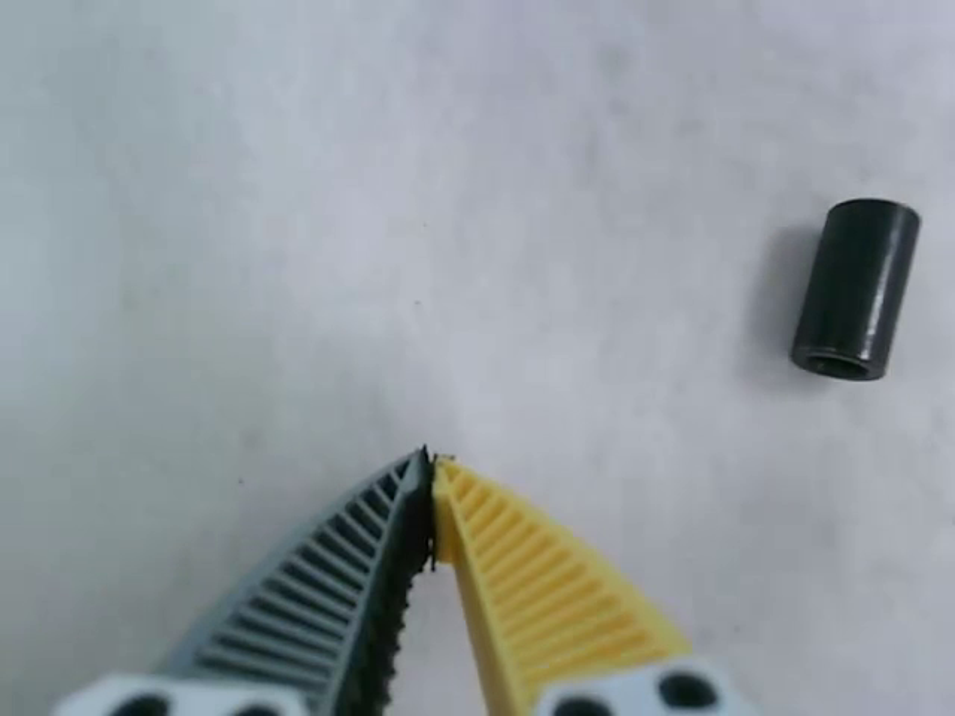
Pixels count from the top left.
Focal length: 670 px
Whats the length of the black sleeve
Report lengths in millimetres. Tell me briefly.
Answer: Estimated 38 mm.
Say the depth of the black sleeve. Report lengths in millimetres. Tell me briefly.
Answer: Roughly 135 mm from the viewpoint.
